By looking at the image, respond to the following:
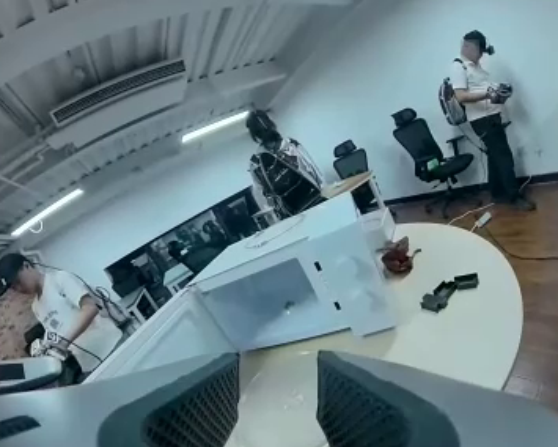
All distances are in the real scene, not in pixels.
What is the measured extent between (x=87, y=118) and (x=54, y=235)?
104.62 inches

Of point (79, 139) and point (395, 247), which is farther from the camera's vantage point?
point (79, 139)

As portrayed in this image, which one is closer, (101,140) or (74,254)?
(101,140)

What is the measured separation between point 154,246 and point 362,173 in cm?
355.0

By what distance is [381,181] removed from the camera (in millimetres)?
3266

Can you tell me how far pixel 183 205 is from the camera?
4163 mm

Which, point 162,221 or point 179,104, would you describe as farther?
point 162,221

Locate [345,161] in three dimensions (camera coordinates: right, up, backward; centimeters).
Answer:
(89.3, 84.8, -313.2)

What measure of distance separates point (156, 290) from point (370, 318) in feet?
13.857

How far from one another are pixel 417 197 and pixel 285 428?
3256 millimetres

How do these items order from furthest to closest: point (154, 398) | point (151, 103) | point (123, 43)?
point (151, 103) → point (123, 43) → point (154, 398)

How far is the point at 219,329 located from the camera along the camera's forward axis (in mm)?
584

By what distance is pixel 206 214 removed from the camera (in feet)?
14.265

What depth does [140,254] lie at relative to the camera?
3813 millimetres

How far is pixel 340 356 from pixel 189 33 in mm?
3057

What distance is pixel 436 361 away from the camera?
1.069 feet

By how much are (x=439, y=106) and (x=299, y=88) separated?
2128 millimetres

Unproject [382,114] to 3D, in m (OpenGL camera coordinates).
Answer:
(1.290, 1.375, -2.718)

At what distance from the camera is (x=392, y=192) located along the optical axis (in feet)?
10.567

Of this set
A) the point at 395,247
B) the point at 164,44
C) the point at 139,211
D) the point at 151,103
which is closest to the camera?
the point at 395,247

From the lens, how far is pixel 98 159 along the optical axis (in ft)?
10.237

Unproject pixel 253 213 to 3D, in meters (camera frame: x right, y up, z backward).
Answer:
(-0.503, 0.207, -4.737)

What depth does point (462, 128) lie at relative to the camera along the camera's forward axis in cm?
206.1
